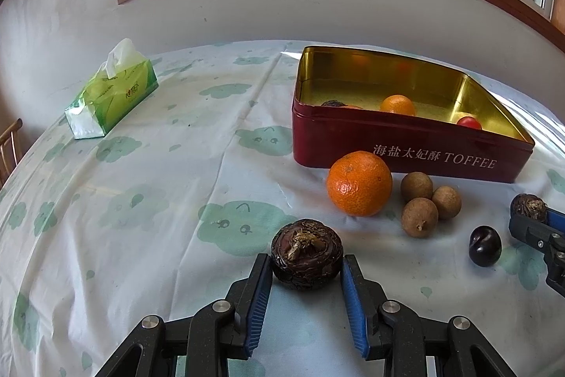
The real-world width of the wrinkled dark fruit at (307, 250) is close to 3 cm.
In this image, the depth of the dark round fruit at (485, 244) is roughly 12 cm.
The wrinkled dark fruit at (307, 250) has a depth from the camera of 11 cm.
